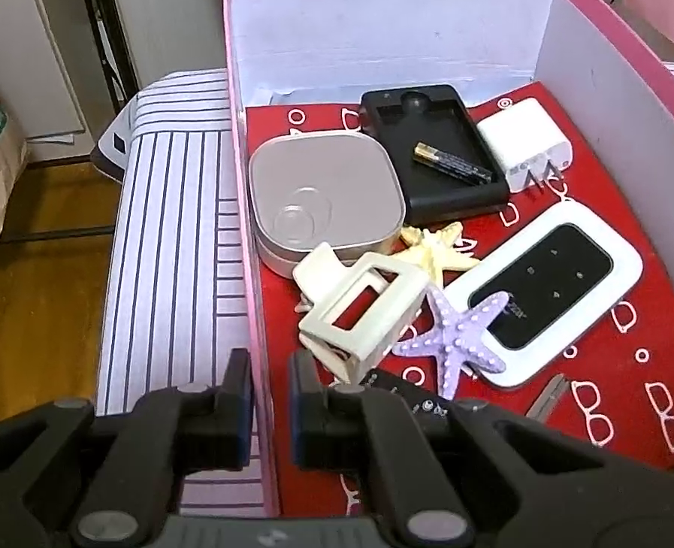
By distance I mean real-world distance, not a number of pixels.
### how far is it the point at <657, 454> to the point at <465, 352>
About 102 millimeters

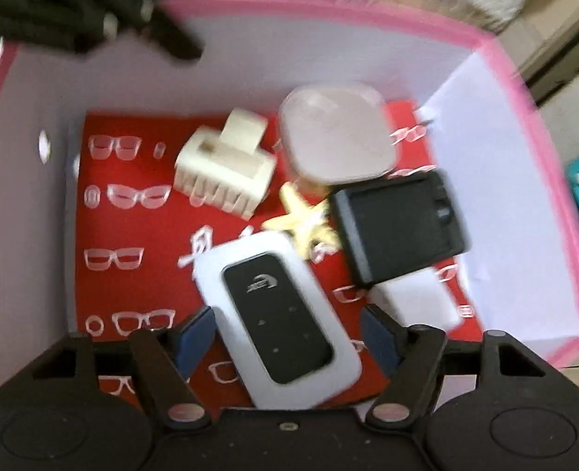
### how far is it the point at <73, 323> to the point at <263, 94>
About 190 millimeters

